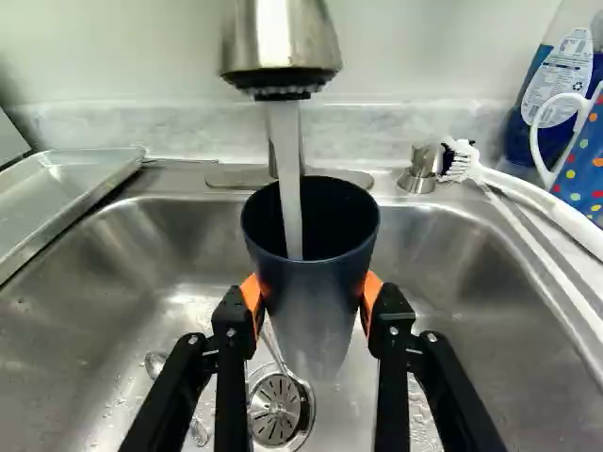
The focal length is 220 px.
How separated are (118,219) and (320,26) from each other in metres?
0.37

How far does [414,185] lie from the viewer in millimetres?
319

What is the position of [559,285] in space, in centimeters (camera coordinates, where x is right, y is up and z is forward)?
(23.6, -4.6, 20.5)

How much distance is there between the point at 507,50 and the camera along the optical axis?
0.30 meters

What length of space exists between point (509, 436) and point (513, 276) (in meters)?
0.16

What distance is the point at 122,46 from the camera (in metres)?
0.33

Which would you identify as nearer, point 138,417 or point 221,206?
point 138,417

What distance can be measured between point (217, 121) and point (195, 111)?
0.119 feet

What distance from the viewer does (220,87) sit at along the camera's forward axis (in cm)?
36.3

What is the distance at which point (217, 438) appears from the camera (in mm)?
79

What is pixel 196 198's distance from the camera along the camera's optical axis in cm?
32.8

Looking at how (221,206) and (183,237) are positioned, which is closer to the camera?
(221,206)

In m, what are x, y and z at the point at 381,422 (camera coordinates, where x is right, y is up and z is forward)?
(0.027, -0.070, 0.084)

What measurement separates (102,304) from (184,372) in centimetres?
30.6

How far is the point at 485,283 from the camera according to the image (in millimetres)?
268

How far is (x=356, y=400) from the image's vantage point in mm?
320

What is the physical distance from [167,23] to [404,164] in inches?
16.19

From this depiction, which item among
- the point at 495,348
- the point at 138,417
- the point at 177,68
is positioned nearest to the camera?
the point at 138,417

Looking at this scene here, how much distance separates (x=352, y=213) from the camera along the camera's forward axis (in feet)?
0.50

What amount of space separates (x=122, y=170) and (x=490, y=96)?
57.5 cm

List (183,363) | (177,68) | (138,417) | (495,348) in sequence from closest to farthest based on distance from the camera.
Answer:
(138,417) → (183,363) → (495,348) → (177,68)

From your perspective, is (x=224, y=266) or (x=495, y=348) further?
(x=224, y=266)

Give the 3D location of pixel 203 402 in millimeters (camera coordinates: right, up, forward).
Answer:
(-153, -239, 323)
